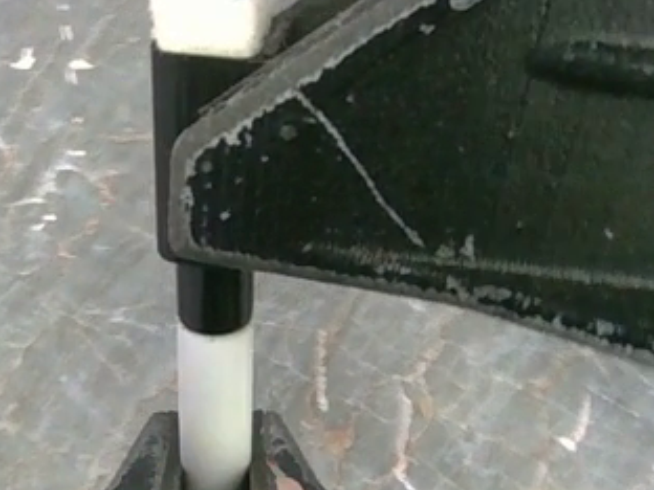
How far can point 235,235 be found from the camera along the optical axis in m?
0.086

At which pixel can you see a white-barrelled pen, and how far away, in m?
(216, 401), 0.106 m

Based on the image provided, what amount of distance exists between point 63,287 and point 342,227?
0.305m

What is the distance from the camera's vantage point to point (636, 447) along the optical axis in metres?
0.365

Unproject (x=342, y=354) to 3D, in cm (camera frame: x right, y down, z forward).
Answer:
(0.5, 4.5, 36.8)

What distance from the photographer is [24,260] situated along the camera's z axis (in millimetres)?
370

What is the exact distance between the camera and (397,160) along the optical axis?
81 millimetres

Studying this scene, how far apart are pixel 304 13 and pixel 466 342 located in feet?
0.973

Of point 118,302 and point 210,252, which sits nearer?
point 210,252

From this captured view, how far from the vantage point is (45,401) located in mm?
353

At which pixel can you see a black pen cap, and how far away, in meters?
(200,292), 0.099 meters

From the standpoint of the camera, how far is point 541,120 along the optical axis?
77 millimetres

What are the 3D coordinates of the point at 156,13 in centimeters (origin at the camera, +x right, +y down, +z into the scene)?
(-1.6, -2.1, 8.4)

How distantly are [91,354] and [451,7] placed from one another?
1.025 feet

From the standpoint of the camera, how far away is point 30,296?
36.6cm

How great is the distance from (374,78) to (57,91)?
1.133 ft

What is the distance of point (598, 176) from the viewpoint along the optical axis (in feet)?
0.259

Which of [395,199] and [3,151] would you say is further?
[3,151]

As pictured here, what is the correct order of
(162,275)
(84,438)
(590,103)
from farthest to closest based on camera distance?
1. (162,275)
2. (84,438)
3. (590,103)
